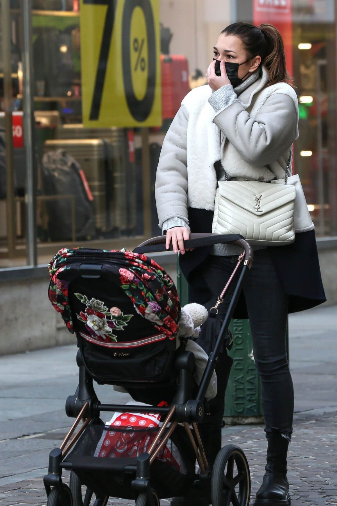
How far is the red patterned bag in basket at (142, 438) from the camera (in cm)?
698.8
